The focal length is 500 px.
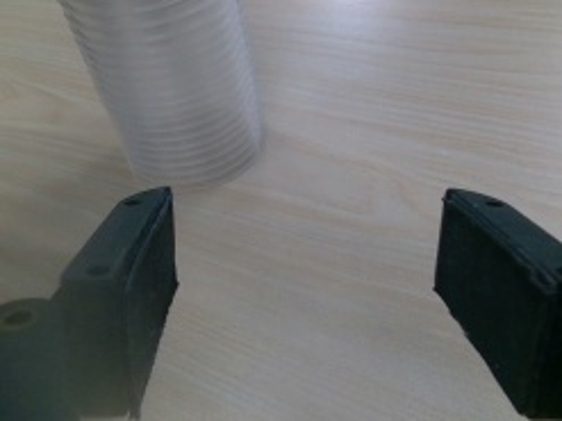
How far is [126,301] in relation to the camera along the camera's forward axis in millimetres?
69

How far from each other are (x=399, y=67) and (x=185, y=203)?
0.146 meters

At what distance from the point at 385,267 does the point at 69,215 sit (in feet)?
0.478

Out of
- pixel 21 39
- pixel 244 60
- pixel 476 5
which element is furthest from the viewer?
pixel 21 39

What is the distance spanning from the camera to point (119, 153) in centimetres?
25.7

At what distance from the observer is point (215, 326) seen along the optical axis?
17.7 cm

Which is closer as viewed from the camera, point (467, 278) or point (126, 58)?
point (467, 278)

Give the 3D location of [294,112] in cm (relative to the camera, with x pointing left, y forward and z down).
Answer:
(-0.7, 26.2, -5.2)

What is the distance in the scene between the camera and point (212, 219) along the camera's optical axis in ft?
0.703

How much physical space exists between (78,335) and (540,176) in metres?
0.197

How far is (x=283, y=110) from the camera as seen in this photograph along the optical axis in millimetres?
264

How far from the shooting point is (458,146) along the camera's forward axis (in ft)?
0.744

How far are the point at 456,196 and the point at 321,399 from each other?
0.085 meters

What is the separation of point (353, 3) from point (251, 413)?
287mm

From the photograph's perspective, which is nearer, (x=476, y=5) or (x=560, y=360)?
(x=560, y=360)

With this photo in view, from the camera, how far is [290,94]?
0.899 feet

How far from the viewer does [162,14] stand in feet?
0.569

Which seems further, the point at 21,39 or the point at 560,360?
the point at 21,39

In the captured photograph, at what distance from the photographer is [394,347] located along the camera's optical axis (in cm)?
16.3

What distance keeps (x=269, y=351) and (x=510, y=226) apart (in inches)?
4.03

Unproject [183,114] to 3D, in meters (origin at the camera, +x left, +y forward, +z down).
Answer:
(0.041, 0.202, -0.040)

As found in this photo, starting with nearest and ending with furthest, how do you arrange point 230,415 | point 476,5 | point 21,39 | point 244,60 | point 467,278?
1. point 467,278
2. point 230,415
3. point 244,60
4. point 476,5
5. point 21,39

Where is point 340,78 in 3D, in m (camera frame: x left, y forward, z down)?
(-0.033, 0.278, -0.075)
